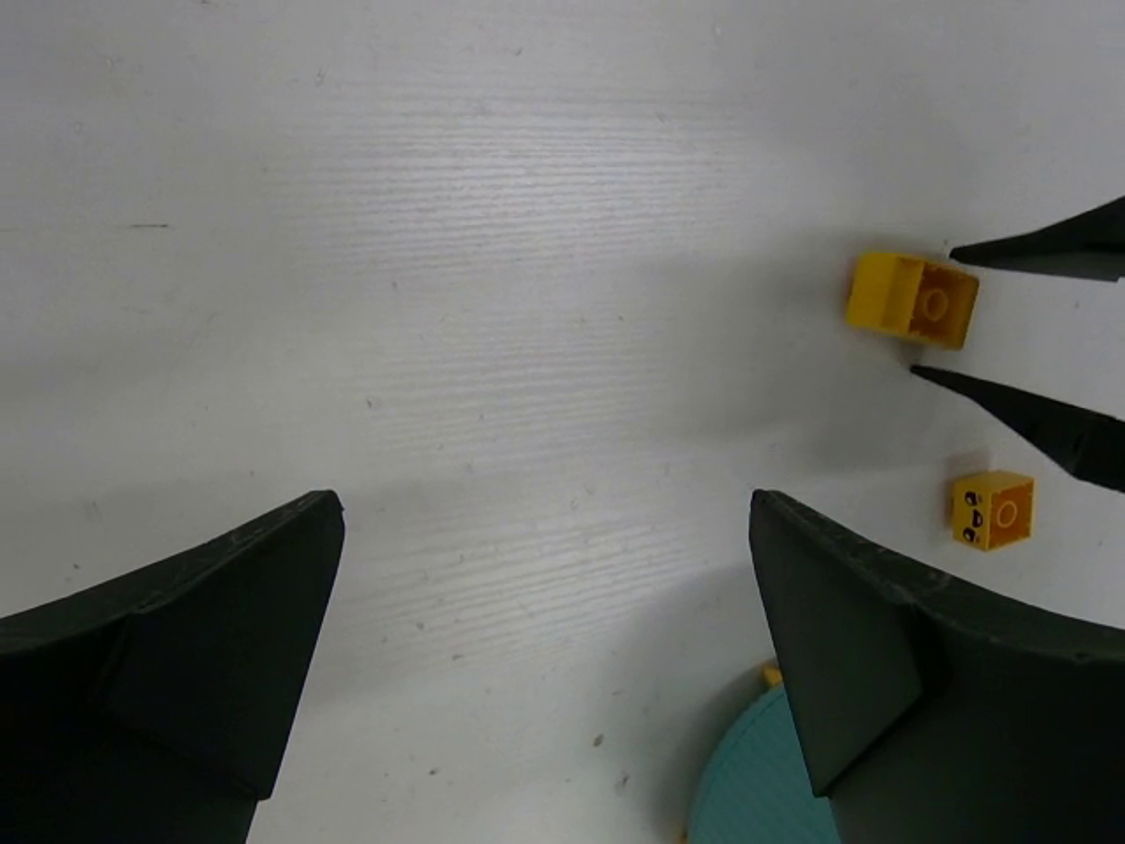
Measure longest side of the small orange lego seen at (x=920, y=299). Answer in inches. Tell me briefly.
Best guess, 2.1 inches.
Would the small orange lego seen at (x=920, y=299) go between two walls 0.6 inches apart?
no
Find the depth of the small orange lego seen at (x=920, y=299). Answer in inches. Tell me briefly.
Close to 11.2 inches.
